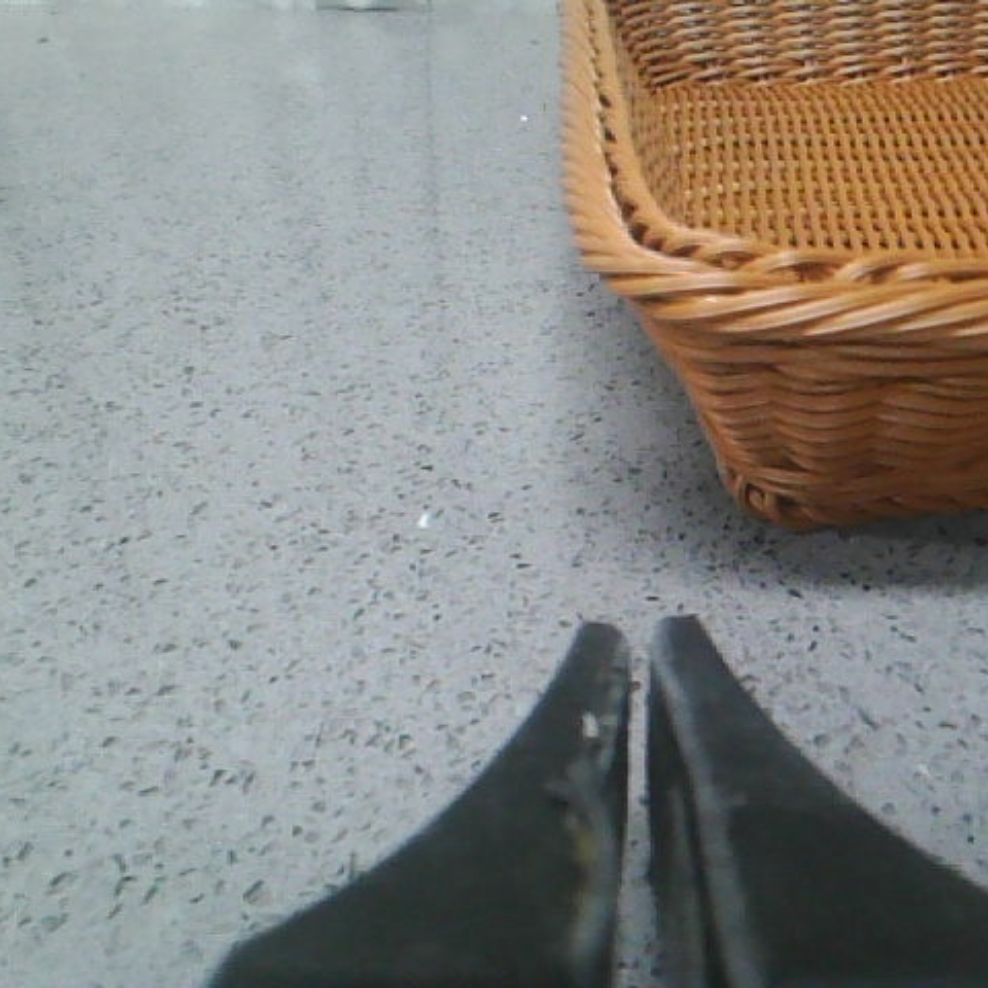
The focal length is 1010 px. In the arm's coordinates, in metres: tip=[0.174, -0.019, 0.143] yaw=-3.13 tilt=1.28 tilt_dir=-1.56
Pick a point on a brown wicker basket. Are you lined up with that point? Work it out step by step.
Brown wicker basket: pixel (943, 311)
Where the gripper would land if it went straight down: (616, 923)
Offset right in the picture ≈ 0.044 m
Offset up in the picture ≈ 0.057 m
Picture right, in the arm's axes = (cos(yaw), sin(yaw)) = (cos(-3.13), sin(-3.13)) = (-1.000, -0.012)
Picture up, in the arm's axes = (-sin(yaw), cos(yaw)) = (0.012, -1.000)
Move = offset right · picture right + offset up · picture up = 0.044 · (-1.000, -0.012) + 0.057 · (0.012, -1.000) = (-0.043, -0.058) m
Target = tip + move = (0.174, -0.019) + (-0.043, -0.058) = (0.131, -0.077) m
Distance to move = √((-0.043)² + (-0.058)²) = 0.072 m
Lined up (within 0.02 m)? 0.072 ≥ 0.02, so no
